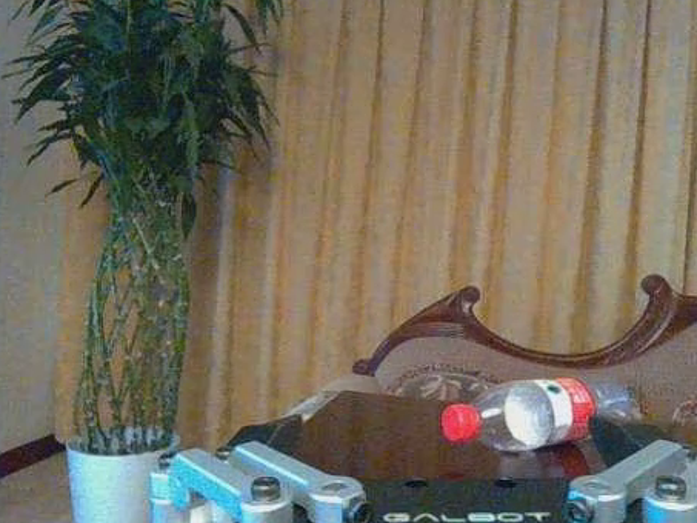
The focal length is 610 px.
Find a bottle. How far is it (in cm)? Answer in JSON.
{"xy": [522, 416], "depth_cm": 55.8}
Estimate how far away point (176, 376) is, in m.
1.945
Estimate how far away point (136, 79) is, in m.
1.716
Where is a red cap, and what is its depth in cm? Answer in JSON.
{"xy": [460, 417], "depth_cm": 51.0}
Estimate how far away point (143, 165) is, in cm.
181.7
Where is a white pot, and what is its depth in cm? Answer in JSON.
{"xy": [108, 485], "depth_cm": 177.1}
